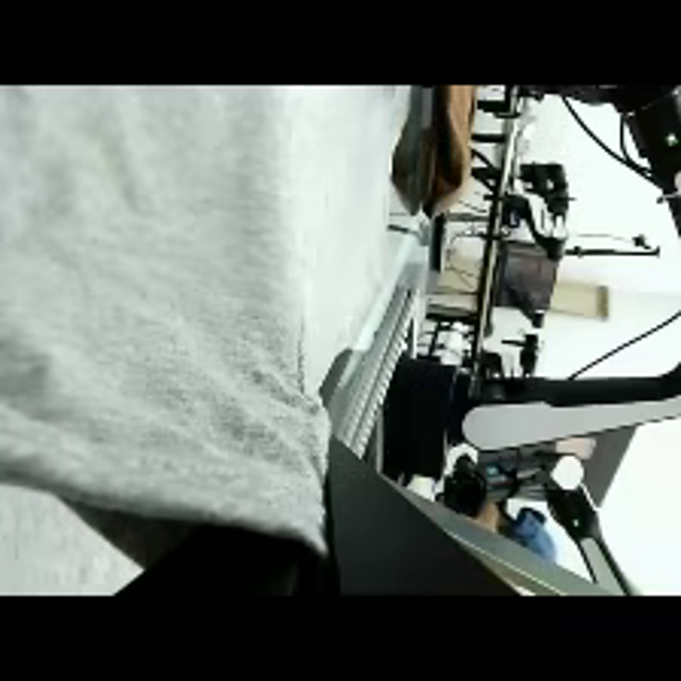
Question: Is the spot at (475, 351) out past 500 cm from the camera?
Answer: nope

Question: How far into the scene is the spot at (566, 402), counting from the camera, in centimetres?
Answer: 76.7 cm or so.

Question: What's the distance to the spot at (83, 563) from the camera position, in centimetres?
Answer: About 27.9 cm.

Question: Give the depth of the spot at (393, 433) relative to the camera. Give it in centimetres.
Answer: It's roughly 82.6 cm from the lens.

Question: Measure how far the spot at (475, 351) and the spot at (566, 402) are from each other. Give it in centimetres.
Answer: They're about 227.8 cm apart.

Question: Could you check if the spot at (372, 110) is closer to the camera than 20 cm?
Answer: nope

